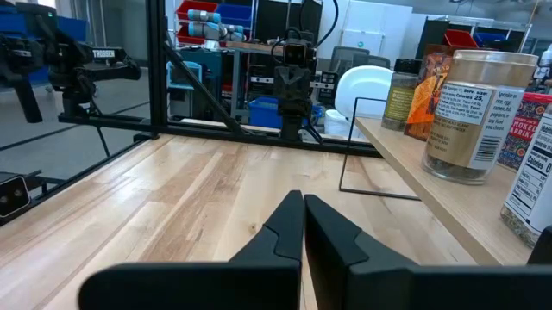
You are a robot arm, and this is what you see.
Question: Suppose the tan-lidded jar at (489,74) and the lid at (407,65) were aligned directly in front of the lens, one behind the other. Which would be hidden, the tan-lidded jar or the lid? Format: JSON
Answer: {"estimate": "the lid"}

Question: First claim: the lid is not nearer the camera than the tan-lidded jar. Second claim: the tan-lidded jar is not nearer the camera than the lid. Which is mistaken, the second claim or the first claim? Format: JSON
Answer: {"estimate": "the second claim"}

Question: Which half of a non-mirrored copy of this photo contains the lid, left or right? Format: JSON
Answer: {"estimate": "right"}

